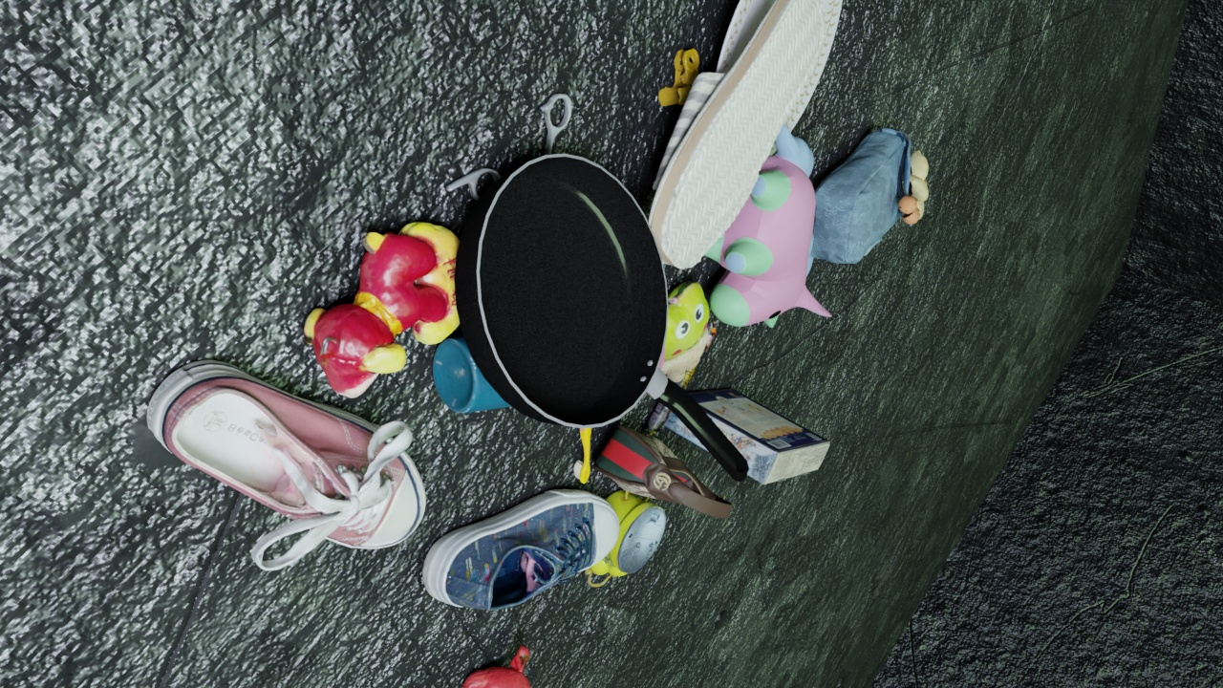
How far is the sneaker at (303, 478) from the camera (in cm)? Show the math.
Edge pixels: (145, 420), (424, 513)
Physical size across the line of sight: about 19.8 cm
Size in pixels = sqrt((424 - 145)^2 + (513 - 420)^2) = 294 px
Focal length: about 880 px
Depth = focal length * physical size / size in pixels = 880 * 19.8 / 294 = 59.3 cm
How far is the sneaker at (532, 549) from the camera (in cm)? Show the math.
Edge pixels: (426, 591), (615, 511)
Physical size across the line of sight: about 19.3 cm
Size in pixels = sqrt((615 - 426)^2 + (591 - 511)^2) = 205 px
Depth = focal length * physical size / size in pixels = 880 * 19.3 / 205 = 82.8 cm
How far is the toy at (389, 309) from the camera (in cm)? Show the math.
Edge pixels: (307, 340), (457, 238)
Physical size across the line of sight: about 12.3 cm
Size in pixels = sqrt((457 - 307)^2 + (340 - 238)^2) = 181 px
Depth = focal length * physical size / size in pixels = 880 * 12.3 / 181 = 59.8 cm
